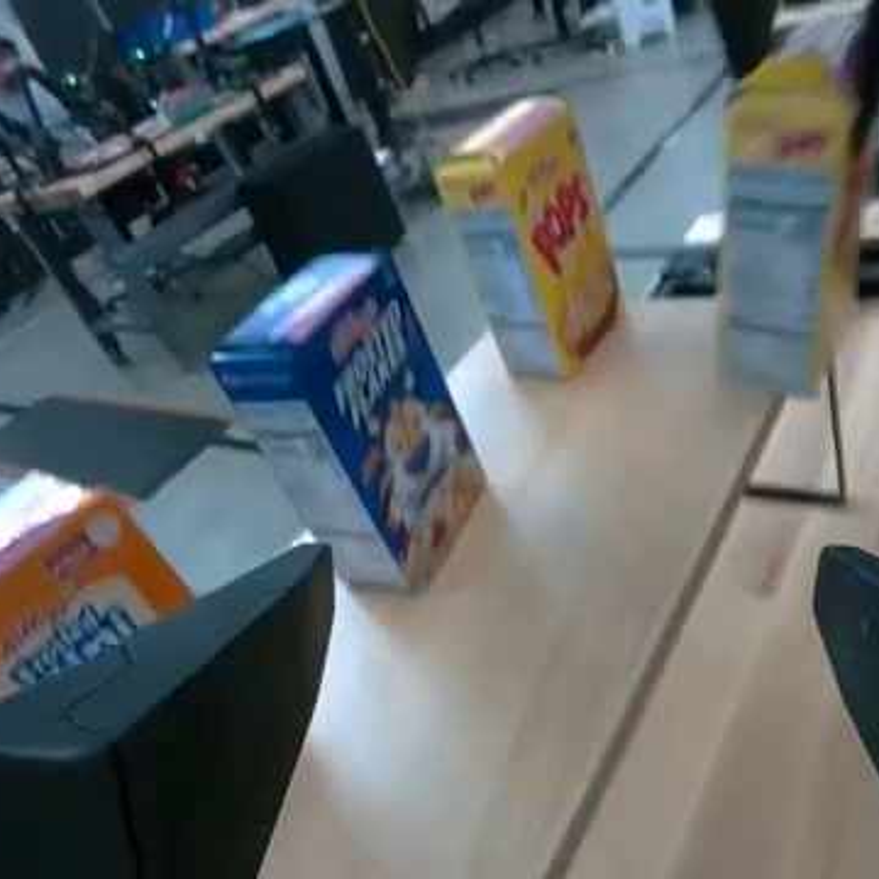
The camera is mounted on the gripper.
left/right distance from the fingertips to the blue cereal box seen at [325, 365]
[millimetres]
76 mm left, roughly.
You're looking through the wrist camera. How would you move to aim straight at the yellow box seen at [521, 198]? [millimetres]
It needs 7 mm left and 37 mm up.
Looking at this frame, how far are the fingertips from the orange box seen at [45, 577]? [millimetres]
I estimate 176 mm.
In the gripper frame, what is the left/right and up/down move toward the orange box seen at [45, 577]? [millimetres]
The gripper should go 139 mm left and 52 mm down.
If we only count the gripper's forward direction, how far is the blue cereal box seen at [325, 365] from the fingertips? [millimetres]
About 173 mm, forward only.
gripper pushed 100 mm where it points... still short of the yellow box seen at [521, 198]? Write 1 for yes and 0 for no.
1
